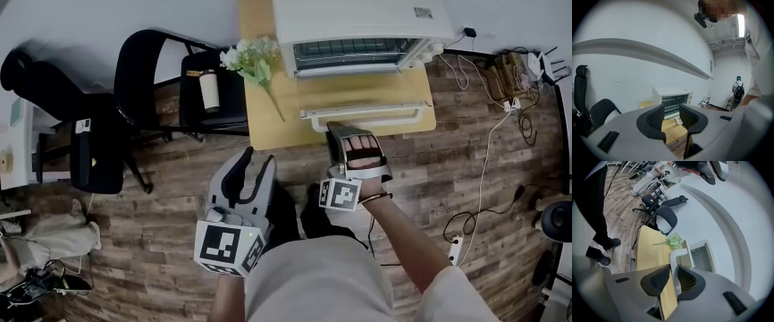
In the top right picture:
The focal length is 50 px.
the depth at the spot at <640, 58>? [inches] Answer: I'd say 21.4 in.
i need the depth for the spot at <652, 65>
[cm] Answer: The spot at <652, 65> sits about 65.5 cm away.
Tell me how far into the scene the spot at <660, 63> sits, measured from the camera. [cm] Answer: 72.3 cm.
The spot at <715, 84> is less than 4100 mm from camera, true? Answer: yes
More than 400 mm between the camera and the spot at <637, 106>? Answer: yes
